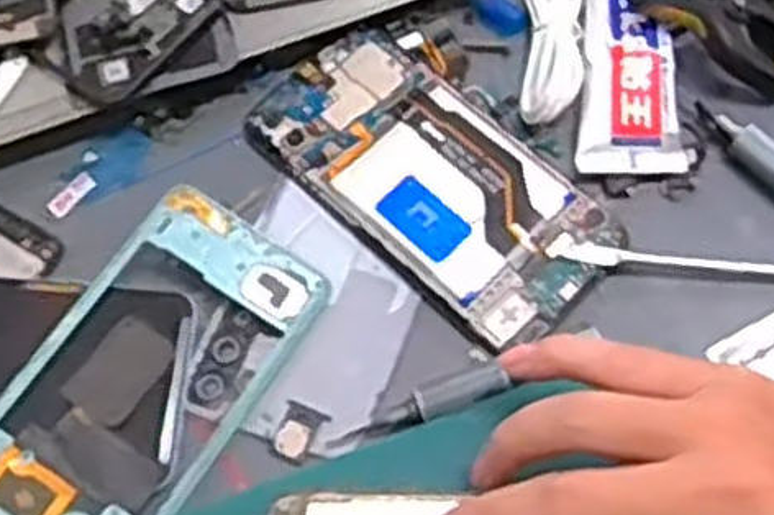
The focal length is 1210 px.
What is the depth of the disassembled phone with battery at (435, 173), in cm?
48.8
